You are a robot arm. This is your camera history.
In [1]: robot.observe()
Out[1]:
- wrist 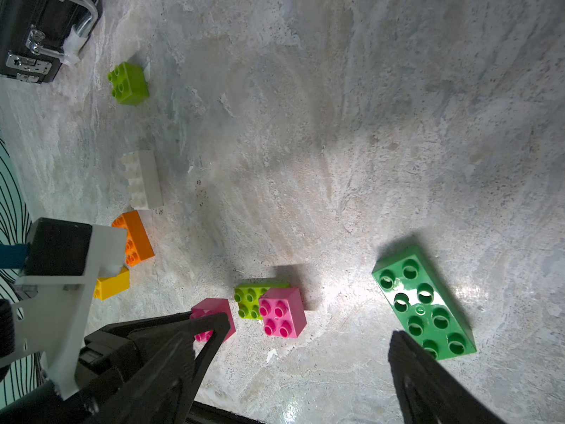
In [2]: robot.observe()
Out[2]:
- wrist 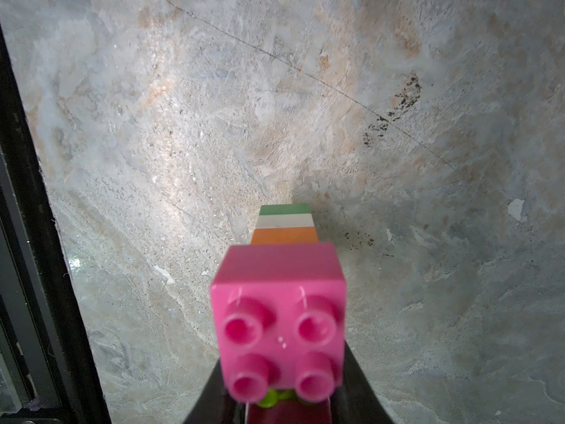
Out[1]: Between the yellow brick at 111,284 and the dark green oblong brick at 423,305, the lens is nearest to the dark green oblong brick.
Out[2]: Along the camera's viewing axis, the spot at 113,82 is 0.172 m out.
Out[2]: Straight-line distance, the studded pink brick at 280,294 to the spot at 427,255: 0.211 m.
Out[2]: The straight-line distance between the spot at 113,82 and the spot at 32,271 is 0.171 m.
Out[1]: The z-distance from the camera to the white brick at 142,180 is 0.278 m.
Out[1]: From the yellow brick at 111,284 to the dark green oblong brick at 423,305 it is 0.395 m.
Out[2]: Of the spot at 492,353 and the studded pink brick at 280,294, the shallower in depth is the studded pink brick at 280,294.
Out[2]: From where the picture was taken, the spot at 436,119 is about 0.182 m away.
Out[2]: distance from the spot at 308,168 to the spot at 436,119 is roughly 0.105 m
